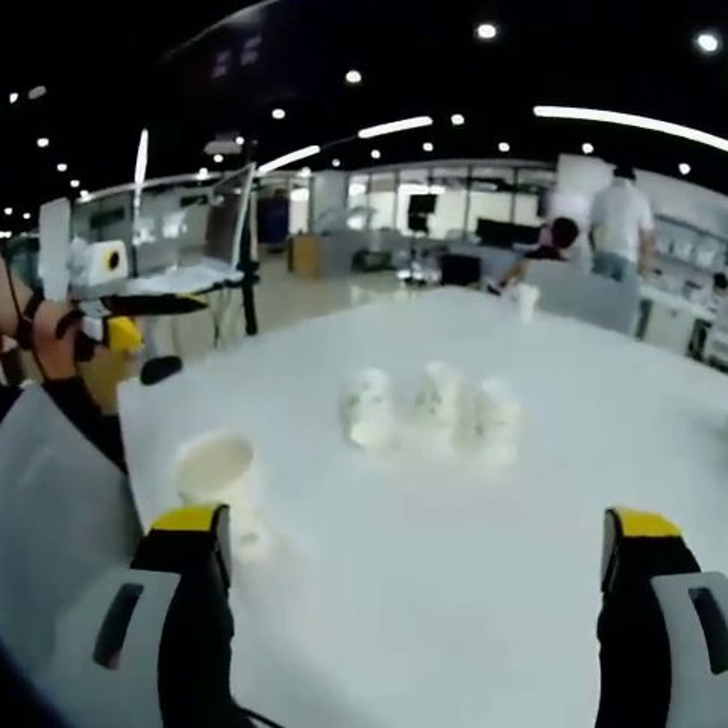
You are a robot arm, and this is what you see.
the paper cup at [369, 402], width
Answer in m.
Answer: 0.061 meters.
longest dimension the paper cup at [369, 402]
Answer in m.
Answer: 0.096 meters.
